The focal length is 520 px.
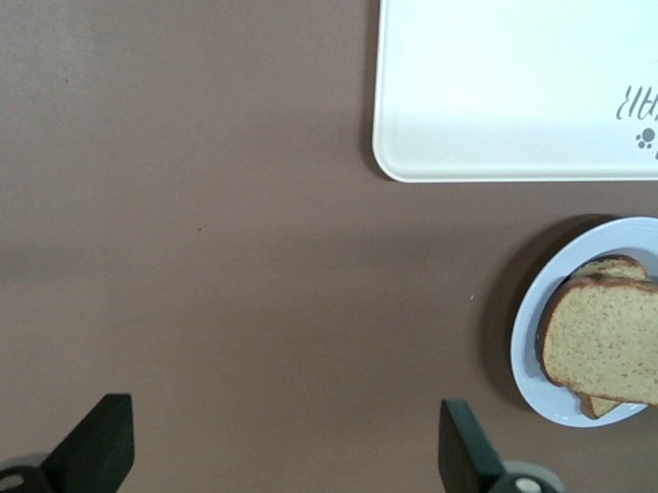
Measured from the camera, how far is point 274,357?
468 millimetres

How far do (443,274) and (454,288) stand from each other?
0.019 meters

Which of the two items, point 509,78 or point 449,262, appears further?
point 449,262

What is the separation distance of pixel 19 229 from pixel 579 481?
62.6cm

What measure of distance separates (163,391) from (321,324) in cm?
15.0

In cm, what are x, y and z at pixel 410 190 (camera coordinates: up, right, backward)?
(4.9, 6.9, -44.7)

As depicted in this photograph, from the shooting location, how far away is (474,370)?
0.521 m

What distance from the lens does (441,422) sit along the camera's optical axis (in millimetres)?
149

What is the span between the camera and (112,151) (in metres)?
0.386

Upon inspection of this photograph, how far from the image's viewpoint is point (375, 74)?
41.1 cm

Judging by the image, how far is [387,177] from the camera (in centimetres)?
44.0

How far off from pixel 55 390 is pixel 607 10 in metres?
0.564

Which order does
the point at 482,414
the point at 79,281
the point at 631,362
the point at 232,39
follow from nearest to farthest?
the point at 232,39 < the point at 79,281 < the point at 631,362 < the point at 482,414

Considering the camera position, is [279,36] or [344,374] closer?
[279,36]

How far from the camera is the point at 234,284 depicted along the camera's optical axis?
0.439 m

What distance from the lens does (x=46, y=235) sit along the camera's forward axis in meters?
0.394

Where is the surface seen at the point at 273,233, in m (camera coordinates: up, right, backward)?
(0.011, -0.046, -0.433)

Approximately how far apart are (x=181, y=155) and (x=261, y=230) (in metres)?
0.087

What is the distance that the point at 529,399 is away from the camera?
507 millimetres

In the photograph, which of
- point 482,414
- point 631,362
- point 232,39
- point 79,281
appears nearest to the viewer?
point 232,39

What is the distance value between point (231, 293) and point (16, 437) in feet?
0.719

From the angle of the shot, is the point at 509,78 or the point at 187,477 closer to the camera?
the point at 509,78

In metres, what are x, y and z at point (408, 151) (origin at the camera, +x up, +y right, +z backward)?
(0.080, 0.066, -0.434)
